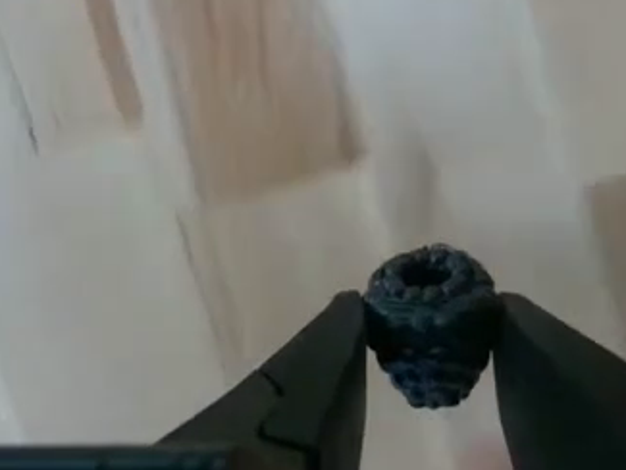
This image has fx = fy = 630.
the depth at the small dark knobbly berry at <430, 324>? 3.8 in
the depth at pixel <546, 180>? 5.3 in
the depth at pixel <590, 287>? 5.4 in
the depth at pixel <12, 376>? 5.7 in
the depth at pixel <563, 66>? 5.2 in
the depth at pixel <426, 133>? 5.3 in
